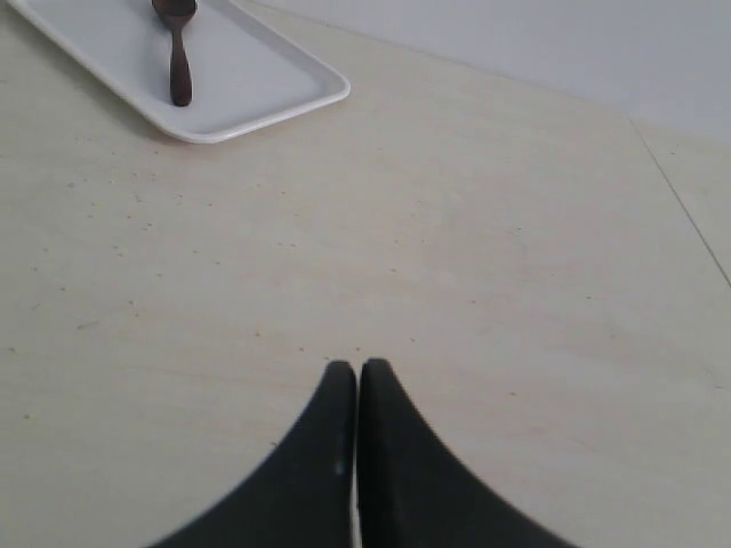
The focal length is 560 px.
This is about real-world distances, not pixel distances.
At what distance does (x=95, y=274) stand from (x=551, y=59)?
0.54 meters

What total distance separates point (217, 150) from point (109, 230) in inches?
4.38

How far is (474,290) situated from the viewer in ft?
1.24

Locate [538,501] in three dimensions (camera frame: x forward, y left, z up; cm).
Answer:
(27.7, -8.6, -12.3)

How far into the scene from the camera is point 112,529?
21.9 centimetres

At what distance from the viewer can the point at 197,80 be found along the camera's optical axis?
18.33 inches

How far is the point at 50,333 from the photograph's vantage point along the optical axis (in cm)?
27.1

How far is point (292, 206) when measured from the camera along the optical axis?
0.39m

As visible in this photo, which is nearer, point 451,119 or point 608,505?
point 608,505

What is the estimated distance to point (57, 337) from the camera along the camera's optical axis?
270 mm

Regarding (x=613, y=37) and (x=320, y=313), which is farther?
(x=613, y=37)

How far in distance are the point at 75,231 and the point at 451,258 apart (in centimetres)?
23.7

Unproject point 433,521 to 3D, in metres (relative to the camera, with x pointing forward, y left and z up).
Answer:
(0.064, -0.008, -0.031)

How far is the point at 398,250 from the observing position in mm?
385

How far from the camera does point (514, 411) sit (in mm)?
313

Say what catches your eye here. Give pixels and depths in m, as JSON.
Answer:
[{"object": "spoon", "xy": [179, 53], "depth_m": 0.457}, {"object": "tabletop", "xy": [685, 199], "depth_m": 0.562}]

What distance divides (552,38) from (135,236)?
1.644ft

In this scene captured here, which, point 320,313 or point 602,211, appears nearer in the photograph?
point 320,313
